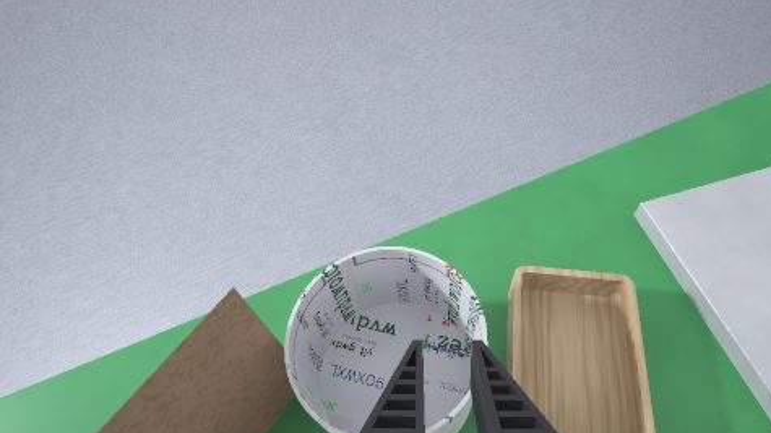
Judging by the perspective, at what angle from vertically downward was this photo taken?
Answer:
Roughly 34 degrees
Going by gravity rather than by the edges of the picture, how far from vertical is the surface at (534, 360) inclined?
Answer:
Roughly 90 degrees
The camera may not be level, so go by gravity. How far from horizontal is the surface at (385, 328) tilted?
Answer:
Roughly 0 degrees
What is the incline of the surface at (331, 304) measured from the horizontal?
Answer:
Roughly 90 degrees
